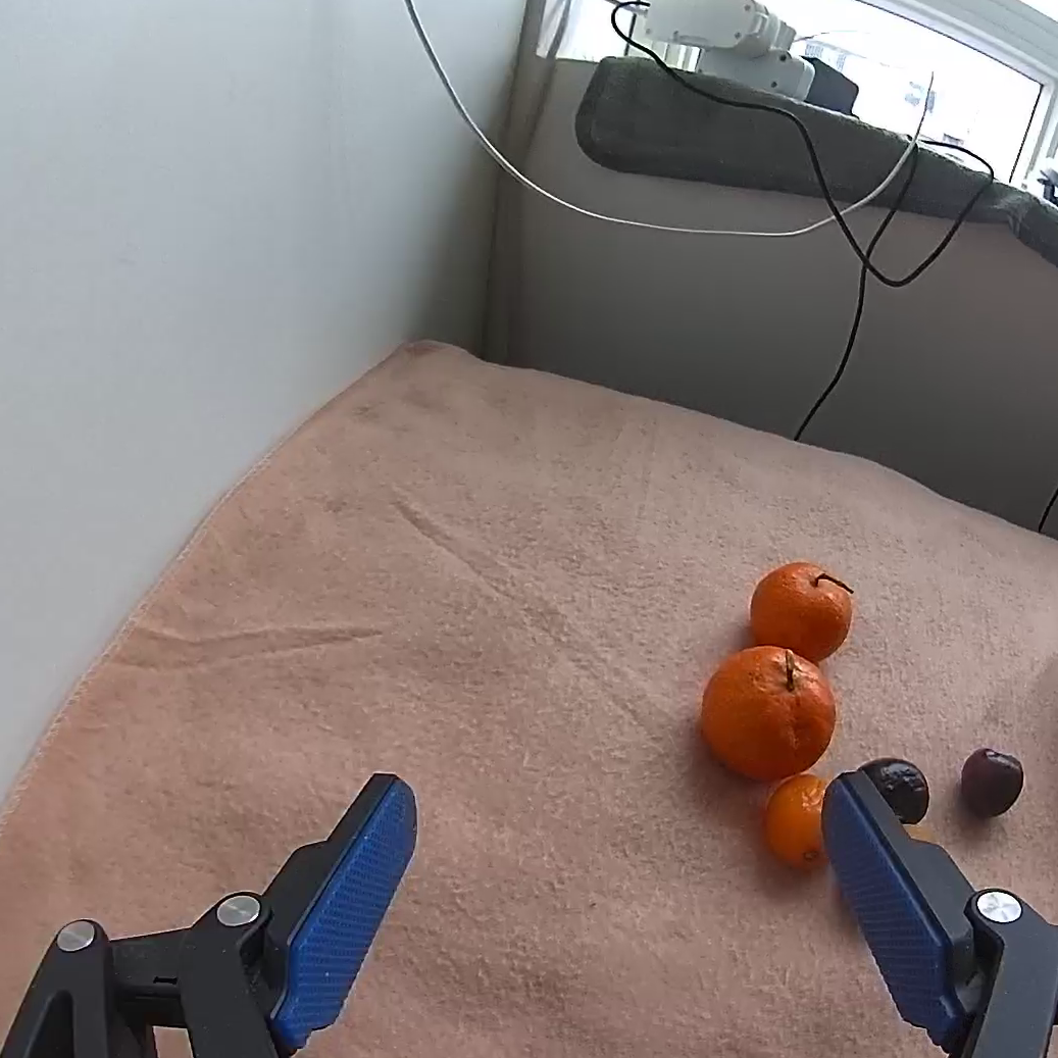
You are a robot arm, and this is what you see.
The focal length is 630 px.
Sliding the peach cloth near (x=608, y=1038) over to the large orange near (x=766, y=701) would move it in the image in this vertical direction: up.
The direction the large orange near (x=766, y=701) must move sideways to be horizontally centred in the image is left.
